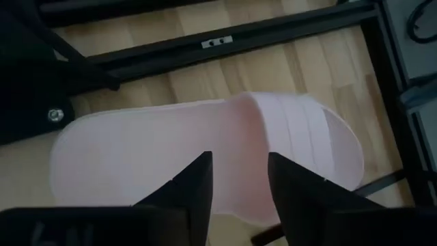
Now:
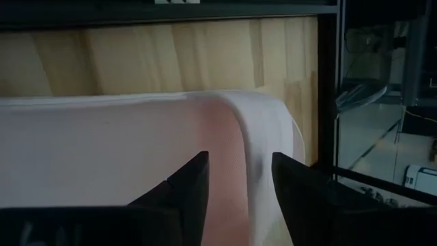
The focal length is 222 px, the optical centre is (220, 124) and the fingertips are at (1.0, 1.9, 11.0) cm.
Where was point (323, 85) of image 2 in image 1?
[386, 86]
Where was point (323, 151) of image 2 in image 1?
[406, 156]
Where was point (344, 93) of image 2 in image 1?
[412, 89]
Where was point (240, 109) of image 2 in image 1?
[260, 108]
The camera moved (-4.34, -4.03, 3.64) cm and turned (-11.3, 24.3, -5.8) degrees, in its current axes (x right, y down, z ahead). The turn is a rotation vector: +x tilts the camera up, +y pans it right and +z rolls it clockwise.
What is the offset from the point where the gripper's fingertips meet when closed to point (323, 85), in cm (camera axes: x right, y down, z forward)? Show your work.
In image 1: (386, 86)
Lens distortion: small
With the camera's turn undone = (386, 86) rotated by (11.3, -24.3, 5.8) degrees = (277, 61)
Parallax in x = 277 - 323 = -46 px
Pixels from centre = 277 - 220 = 57 px
Depth = (focal length × move right - pixels from centre × move ahead) / parallax = (222 × (-4.34) - 57 × 3.64) / (-46) = (-963.48 - 207.48) / (-46) = -1170.96 / (-46) = 25.5 cm
Right of the camera ≈ 12.0 cm
Down from the camera ≈ -4.5 cm
Offset = (right, down, depth) - fingertips = (12.0, -4.5, 25.5) - (1.0, 1.9, 11.0) = (11.0, -6.4, 14.5) cm
Would the fingertips close on that exact spot? no
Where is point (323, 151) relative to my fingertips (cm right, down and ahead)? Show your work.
In image 1: (406, 156)
Lens distortion: small
With the camera's turn undone = (406, 156) rotated by (11.3, -24.3, 5.8) degrees = (280, 120)
Parallax in x = 280 - 323 = -43 px
Pixels from centre = 280 - 220 = 60 px
Depth = (focal length × move right - pixels from centre × move ahead) / parallax = (222 × (-4.34) - 60 × 3.64) / (-43) = (-963.48 - 218.4) / (-43) = -1181.88 / (-43) = 27.5 cm
Right of the camera ≈ 12.9 cm
Down from the camera ≈ 3.3 cm
Offset = (right, down, depth) - fingertips = (12.9, 3.3, 27.5) - (1.0, 1.9, 11.0) = (11.9, 1.4, 16.5) cm
Would the fingertips close on that exact spot? no
